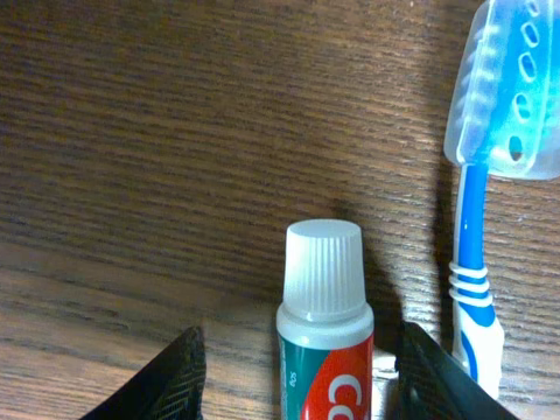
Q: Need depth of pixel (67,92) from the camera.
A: around 3.6 in
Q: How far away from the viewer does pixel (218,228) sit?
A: around 3.8 in
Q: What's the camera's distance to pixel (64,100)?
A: around 3.6 in
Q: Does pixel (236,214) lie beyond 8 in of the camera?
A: no
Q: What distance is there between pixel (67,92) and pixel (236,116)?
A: around 1.6 in
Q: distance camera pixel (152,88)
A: around 3.6 in
